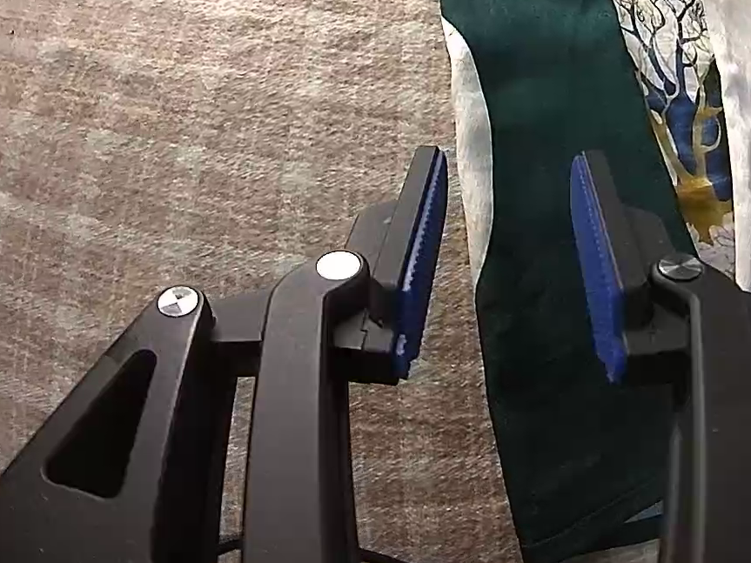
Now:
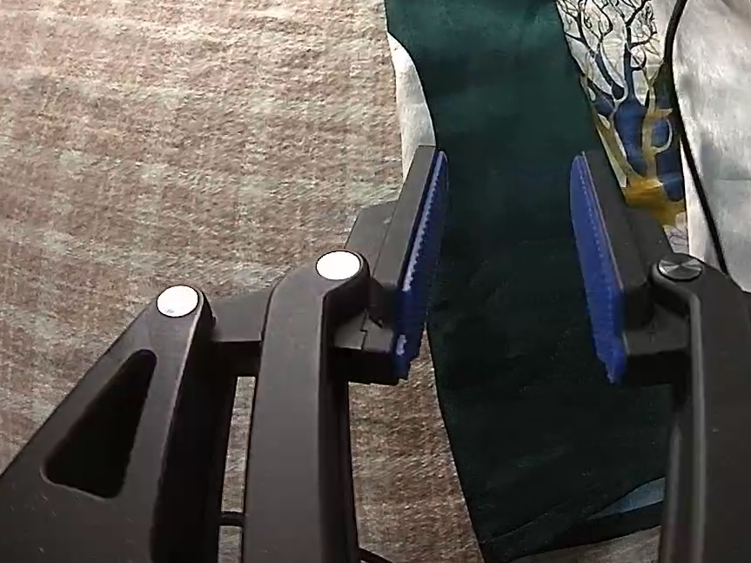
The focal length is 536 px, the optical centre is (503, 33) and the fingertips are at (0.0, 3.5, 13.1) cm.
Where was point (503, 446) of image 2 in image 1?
[546, 449]
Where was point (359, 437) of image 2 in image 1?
[403, 438]
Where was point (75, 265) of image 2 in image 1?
[101, 252]
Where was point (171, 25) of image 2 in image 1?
[211, 0]
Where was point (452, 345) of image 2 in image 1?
[503, 345]
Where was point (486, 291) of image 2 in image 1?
[535, 291]
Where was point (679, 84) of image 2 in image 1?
[727, 83]
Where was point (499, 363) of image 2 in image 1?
[543, 364]
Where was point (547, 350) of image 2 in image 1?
[581, 352]
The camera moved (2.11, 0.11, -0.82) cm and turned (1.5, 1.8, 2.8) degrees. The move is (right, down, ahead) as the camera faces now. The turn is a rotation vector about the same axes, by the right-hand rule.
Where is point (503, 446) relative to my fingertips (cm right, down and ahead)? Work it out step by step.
Same point in image 1: (546, 449)
Lens distortion: too large to triangulate
Depth by eye ≈ 17.4 cm
Right of the camera ≈ 0.0 cm
Down from the camera ≈ 17.2 cm
From the fingertips = (right, down, depth) - fingertips = (0.0, 17.2, 17.4) - (0.0, 3.5, 13.1) = (0.0, 13.7, 4.3) cm
Between the fingers? no
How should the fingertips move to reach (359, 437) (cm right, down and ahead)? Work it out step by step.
Same point in image 1: (403, 438)
Lens distortion: too large to triangulate
Depth by eye ≈ 16.4 cm
Right of the camera ≈ -5.8 cm
Down from the camera ≈ 16.3 cm
From the fingertips = (right, down, depth) - fingertips = (-5.8, 16.3, 16.4) - (0.0, 3.5, 13.1) = (-5.8, 12.8, 3.3) cm
Between the fingers? no
